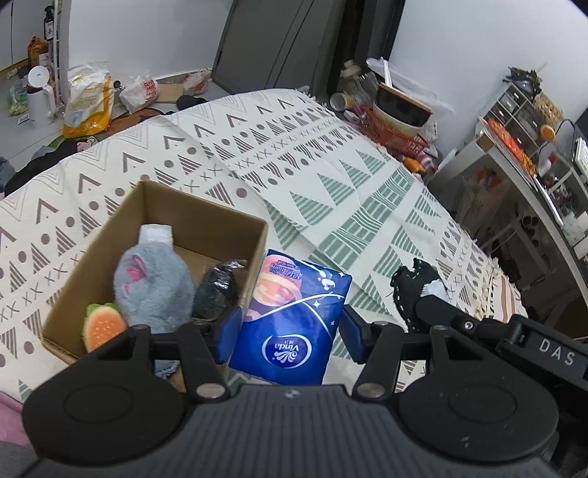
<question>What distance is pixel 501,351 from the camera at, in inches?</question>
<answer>3.8 in.</answer>
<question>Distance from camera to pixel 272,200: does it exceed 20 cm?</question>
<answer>Yes.</answer>
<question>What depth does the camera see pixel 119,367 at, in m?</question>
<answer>0.061 m.</answer>
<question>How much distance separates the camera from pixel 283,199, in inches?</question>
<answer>17.2 in.</answer>
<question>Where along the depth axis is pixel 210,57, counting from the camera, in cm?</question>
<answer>130.9 cm.</answer>
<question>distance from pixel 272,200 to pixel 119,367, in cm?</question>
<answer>38.0 cm.</answer>
